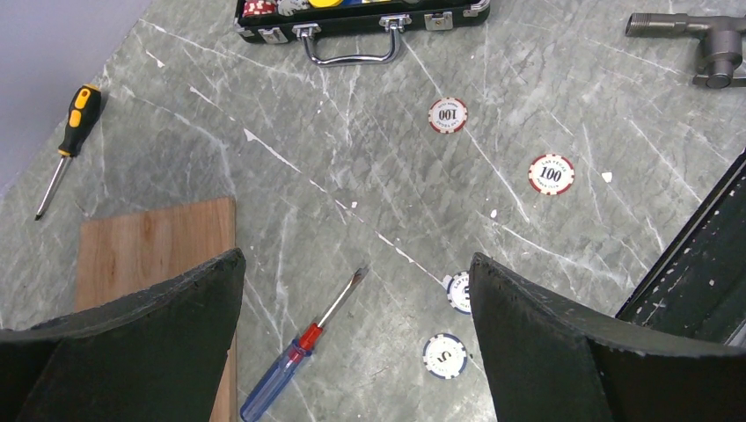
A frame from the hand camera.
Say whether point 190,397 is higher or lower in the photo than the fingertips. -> Lower
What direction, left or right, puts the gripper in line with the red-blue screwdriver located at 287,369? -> Left
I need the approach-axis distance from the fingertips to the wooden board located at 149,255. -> Approximately 16.2 centimetres
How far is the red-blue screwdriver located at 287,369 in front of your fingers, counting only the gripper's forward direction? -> Approximately 3.5 centimetres
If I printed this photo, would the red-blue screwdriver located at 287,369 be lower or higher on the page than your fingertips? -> Lower
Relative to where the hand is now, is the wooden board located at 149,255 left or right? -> Left
